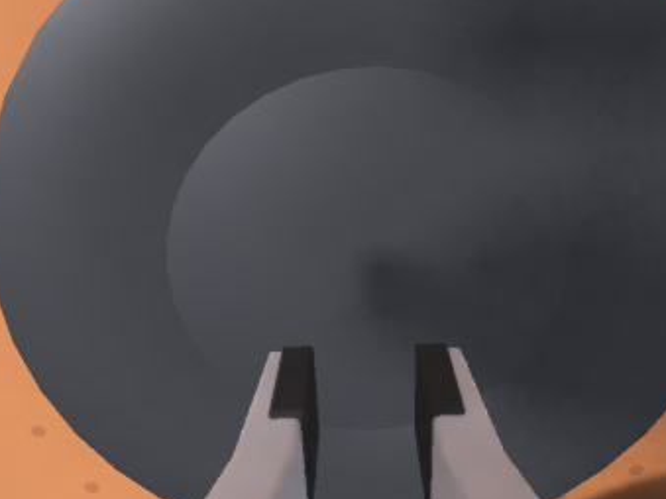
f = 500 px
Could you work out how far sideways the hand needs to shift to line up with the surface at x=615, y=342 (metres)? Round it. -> right by 0.09m
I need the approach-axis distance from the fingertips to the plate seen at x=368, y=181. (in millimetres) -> 57mm
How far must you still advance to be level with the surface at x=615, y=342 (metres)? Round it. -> 0.05m
